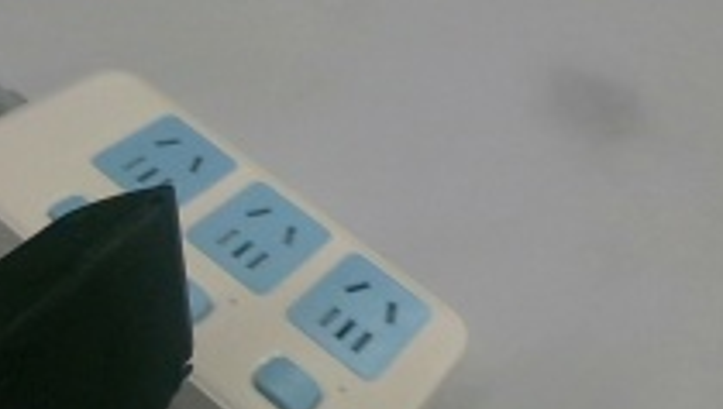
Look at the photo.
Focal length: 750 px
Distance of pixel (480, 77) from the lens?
36.7 centimetres

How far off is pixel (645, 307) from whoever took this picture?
29.3 centimetres

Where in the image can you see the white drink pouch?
The camera can't see the white drink pouch from here.

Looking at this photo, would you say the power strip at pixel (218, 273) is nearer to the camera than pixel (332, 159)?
yes

